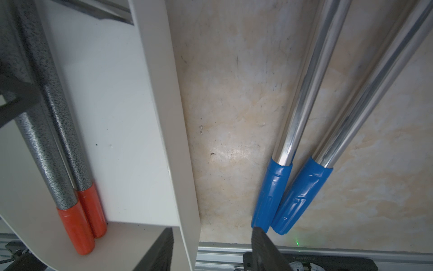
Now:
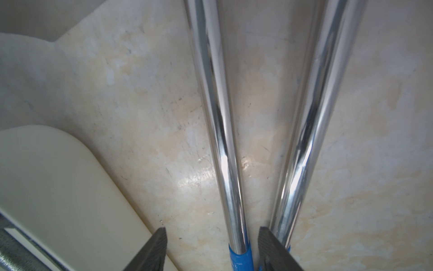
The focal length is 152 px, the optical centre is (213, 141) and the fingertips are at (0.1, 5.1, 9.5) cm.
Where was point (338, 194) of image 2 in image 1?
[390, 124]
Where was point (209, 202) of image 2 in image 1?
[264, 110]
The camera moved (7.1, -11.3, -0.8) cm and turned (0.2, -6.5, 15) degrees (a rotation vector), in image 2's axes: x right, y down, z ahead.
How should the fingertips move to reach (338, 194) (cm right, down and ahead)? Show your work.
In image 1: (390, 124)
Lens distortion: small
With the camera's turn undone = (390, 124) rotated by (-0.2, 6.5, -15) degrees = (424, 67)
Shift in y = 67 - 194 = -127 px
Pixels from centre = 67 - 141 = -74 px
Depth = (focal length · move down - pixels from centre · move ahead) / shift = (152 · (-11.3) - (-74) · (-0.8)) / (-127) = (-1717.6 - 59.2) / (-127) = -1776.8 / (-127) = 14.0 cm
Right of the camera ≈ 11.5 cm
Down from the camera ≈ 4.5 cm
Offset = (right, down, depth) - fingertips = (11.5, 4.5, 14.0) - (0.1, 5.1, 9.5) = (11.4, -0.6, 4.5) cm
Between the fingers? no
